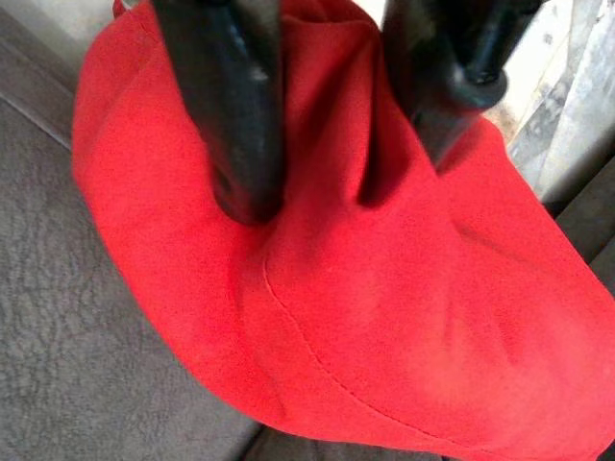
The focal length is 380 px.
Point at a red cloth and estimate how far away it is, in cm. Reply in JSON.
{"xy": [413, 309], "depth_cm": 7.2}
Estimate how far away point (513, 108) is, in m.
0.81
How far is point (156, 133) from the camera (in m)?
0.09
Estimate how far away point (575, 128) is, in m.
0.94
